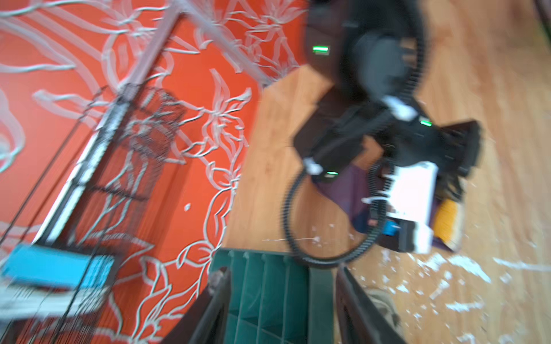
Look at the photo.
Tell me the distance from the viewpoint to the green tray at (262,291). 37.4 centimetres
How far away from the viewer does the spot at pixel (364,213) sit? 34.9 centimetres
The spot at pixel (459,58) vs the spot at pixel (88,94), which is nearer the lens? the spot at pixel (459,58)
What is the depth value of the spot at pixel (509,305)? 21.3 centimetres
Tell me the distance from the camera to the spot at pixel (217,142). 70.5 centimetres
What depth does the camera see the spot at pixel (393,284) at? 28.9 centimetres
